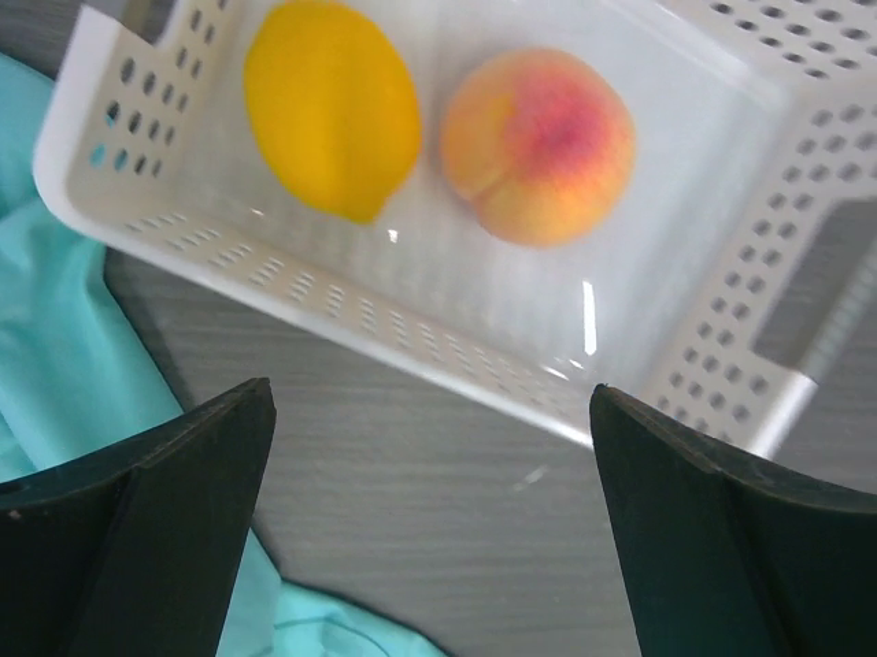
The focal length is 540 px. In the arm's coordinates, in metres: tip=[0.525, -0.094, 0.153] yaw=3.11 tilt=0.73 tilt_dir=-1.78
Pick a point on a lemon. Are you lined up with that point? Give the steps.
Lemon: pixel (330, 95)
Where the gripper would land if it went straight down: (411, 355)
Offset right in the picture ≈ -0.028 m
Offset up in the picture ≈ 0.092 m
Picture right, in the arm's axes = (cos(yaw), sin(yaw)) = (cos(3.11), sin(3.11)) = (-1.000, 0.032)
Picture up, in the arm's axes = (-sin(yaw), cos(yaw)) = (-0.032, -1.000)
Move = offset right · picture right + offset up · picture up = -0.028 · (-1.000, 0.032) + 0.092 · (-0.032, -1.000) = (0.025, -0.093) m
Target = tip + move = (0.525, -0.094) + (0.025, -0.093) = (0.550, -0.187) m
Length of the move = √(0.025² + (-0.093)²) = 0.096 m
Lined up (within 0.02 m)? 0.096 ≥ 0.02, so no
